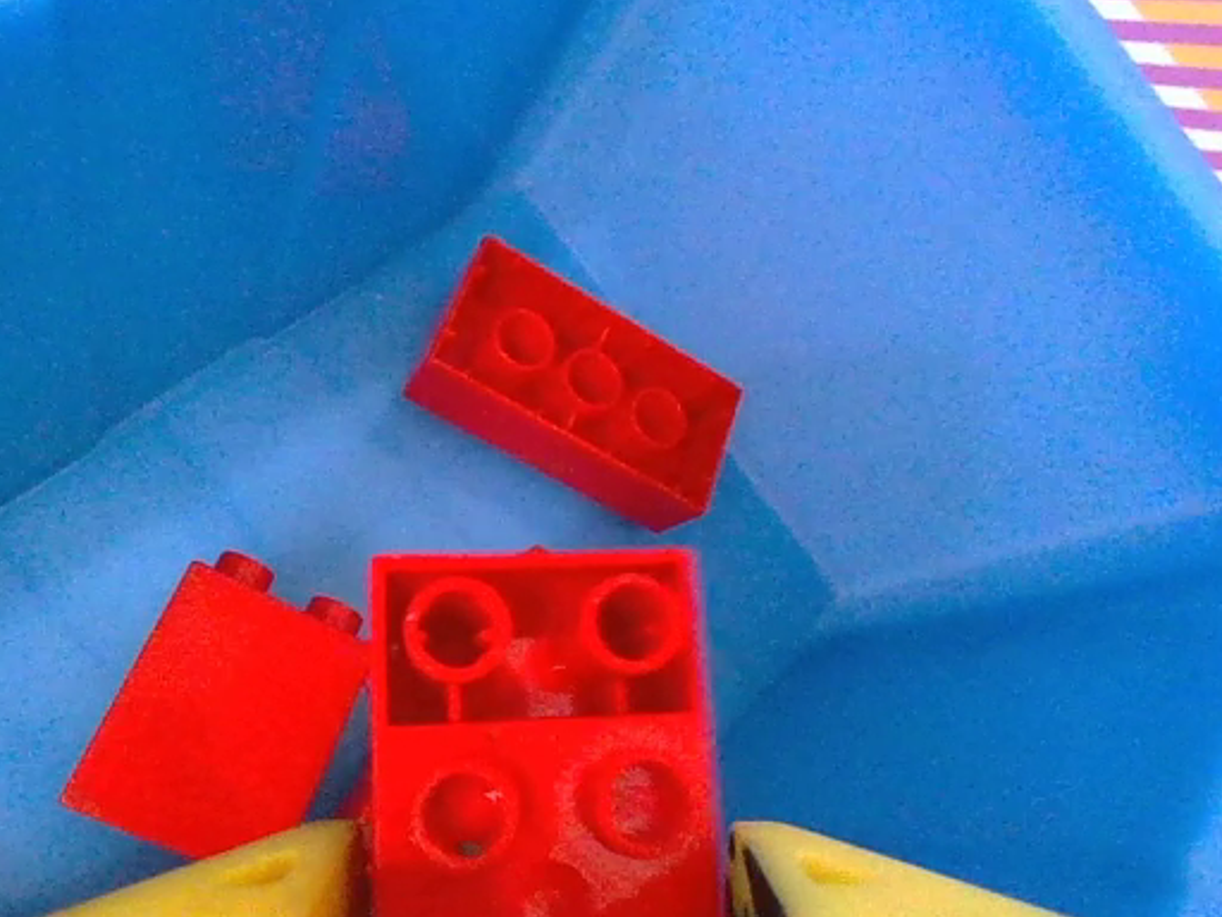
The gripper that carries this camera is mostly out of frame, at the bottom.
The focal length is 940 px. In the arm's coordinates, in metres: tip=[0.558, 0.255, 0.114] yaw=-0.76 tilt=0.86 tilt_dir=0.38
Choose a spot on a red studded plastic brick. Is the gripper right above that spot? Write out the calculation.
Red studded plastic brick: at (545, 827)
Spot straight below the gripper: (548, 872)
Gap right in the picture ≈ -0.006 m
Gap up in the picture ≈ 0.004 m
Picture right, in the arm's axes = (cos(yaw), sin(yaw)) = (cos(-0.76), sin(-0.76)) = (0.725, -0.689)
Picture up, in the arm's axes = (-sin(yaw), cos(yaw)) = (0.689, 0.725)
Move = gap right · picture right + gap up · picture up = -0.006 · (0.725, -0.689) + 0.004 · (0.689, 0.725) = (-0.002, 0.007) m
New position = tip + move = (0.558, 0.255) + (-0.002, 0.007) = (0.556, 0.262) m
Length of the move = √((-0.002)² + 0.007²) = 0.007 m
Lined up (within 0.02 m)? 0.007 < 0.02, so yes
